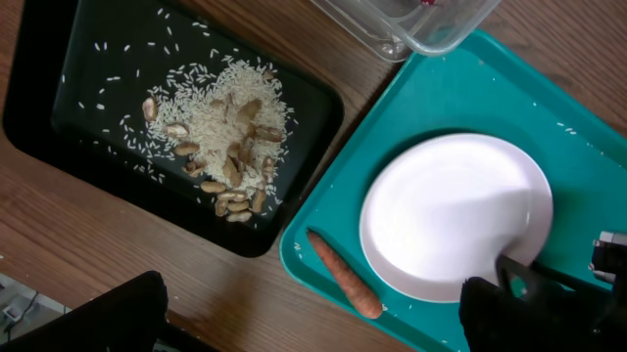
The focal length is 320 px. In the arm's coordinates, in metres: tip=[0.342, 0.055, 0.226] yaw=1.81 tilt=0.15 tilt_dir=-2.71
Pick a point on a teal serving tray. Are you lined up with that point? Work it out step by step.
Teal serving tray: pixel (473, 91)
Going straight down, the gripper lands at: (320, 140)
Offset right in the image ~ 0.142 m
Offset up in the image ~ 0.049 m
Image right, in the arm's axes = (cos(yaw), sin(yaw)) = (cos(1.81), sin(1.81)) = (-0.237, 0.972)
Image up, in the arm's axes = (-sin(yaw), cos(yaw)) = (-0.972, -0.237)
Move = offset right * image right + offset up * image up = 0.142 * (-0.237, 0.972) + 0.049 * (-0.972, -0.237) = (-0.081, 0.126) m
New position = tip + move = (0.342, 0.055) + (-0.081, 0.126) = (0.261, 0.181) m
Distance to move = sqrt((-0.081)**2 + 0.126**2) = 0.150 m
Lined up (within 0.02 m)? 0.150 >= 0.02, so no
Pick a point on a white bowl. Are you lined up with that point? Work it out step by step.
White bowl: pixel (458, 208)
Going straight down, the gripper lands at: (320, 140)
Offset right in the image ~ 0.143 m
Offset up in the image ~ -0.069 m
Image right, in the arm's axes = (cos(yaw), sin(yaw)) = (cos(1.81), sin(1.81)) = (-0.237, 0.972)
Image up, in the arm's axes = (-sin(yaw), cos(yaw)) = (-0.972, -0.237)
Move = offset right * image right + offset up * image up = 0.143 * (-0.237, 0.972) + (-0.069) * (-0.972, -0.237) = (0.033, 0.155) m
New position = tip + move = (0.342, 0.055) + (0.033, 0.155) = (0.375, 0.210) m
Distance to move = sqrt(0.033**2 + 0.155**2) = 0.158 m
Lined up (within 0.02 m)? 0.158 >= 0.02, so no
